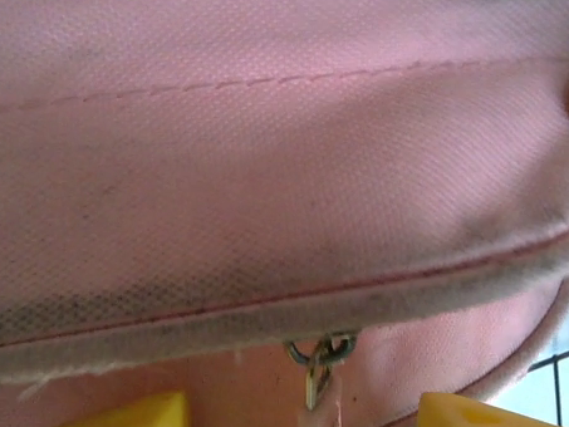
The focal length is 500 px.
The point at [39, 250] is how far from the camera? (in centimetres) No need to be exact.
=> 8 centimetres
Looking at this photo, what's the depth of the point at [368, 388]? (in centimetres) No need to be exact.
=> 10 centimetres
Determine whether the point at [9, 393] is positioned at a distance of less than 3.7 centimetres from the camera. Answer yes or no.
=> No
How far is the point at [27, 186] from me, looking through this camera? (in centimetres) No need to be exact.
=> 8 centimetres
depth of the point at [210, 334]
(in centimetres) No need to be exact.
=> 7 centimetres
What is the true 3D distance from the point at [210, 334] to the point at [27, 186]? (in centimetres) No need to be exact.
=> 4 centimetres
Between the point at [368, 388] and the point at [562, 79], what's the distance? (in centimetres) No need to be exact.
=> 7 centimetres
